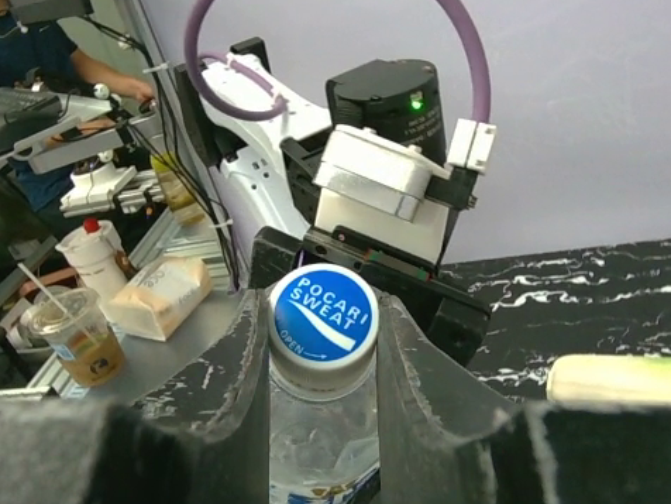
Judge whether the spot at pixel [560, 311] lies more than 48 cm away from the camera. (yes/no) Yes.
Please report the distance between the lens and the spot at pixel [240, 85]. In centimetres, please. 48.1 cm.
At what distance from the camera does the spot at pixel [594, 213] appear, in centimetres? 81.5 cm.
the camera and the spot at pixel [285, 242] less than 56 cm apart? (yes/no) Yes.
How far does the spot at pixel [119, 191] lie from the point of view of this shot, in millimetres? 1414 mm.
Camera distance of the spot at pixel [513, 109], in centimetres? 75.6 cm.
